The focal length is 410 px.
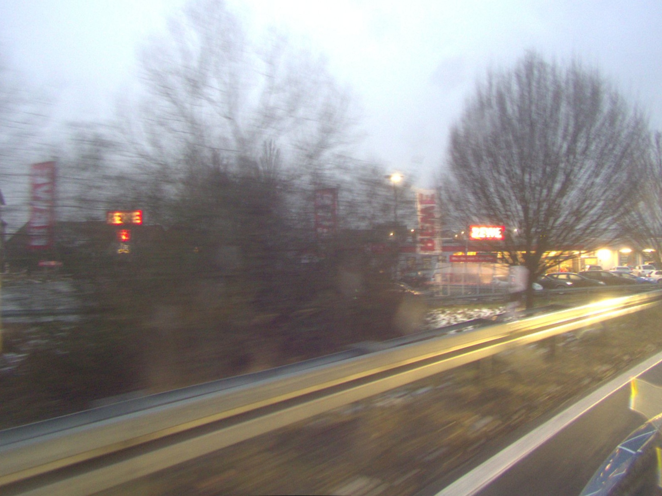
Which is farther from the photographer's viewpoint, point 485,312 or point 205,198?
point 485,312

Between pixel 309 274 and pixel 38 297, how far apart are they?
4.10 m

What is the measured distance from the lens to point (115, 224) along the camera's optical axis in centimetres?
405

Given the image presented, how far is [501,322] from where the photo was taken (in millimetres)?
20035

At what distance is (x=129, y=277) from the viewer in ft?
13.2

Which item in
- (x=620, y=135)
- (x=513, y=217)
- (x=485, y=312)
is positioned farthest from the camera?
(x=485, y=312)

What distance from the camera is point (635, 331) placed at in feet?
25.6

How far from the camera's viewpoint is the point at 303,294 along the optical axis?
5.83 metres

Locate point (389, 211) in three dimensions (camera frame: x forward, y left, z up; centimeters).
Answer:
(651, -90, 55)

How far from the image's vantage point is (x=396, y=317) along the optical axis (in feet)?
51.2

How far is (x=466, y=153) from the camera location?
11930 millimetres

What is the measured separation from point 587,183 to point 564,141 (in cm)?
271

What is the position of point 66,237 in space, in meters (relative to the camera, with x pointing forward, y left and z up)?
(4.33, 2.91, 0.11)

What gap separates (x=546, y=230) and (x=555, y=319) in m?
10.4

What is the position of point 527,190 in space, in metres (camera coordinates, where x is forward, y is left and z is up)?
(13.11, -6.02, 1.71)

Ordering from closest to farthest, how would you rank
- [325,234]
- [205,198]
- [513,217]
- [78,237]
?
[78,237], [205,198], [325,234], [513,217]

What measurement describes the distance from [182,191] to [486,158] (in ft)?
31.9

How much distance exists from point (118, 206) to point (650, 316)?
10822 mm

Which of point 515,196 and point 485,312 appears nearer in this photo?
point 515,196

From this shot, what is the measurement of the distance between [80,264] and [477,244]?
11.4 m

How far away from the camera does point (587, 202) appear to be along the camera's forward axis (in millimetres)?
12476

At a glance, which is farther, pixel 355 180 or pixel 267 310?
pixel 267 310

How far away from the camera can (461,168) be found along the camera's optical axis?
12.2 metres
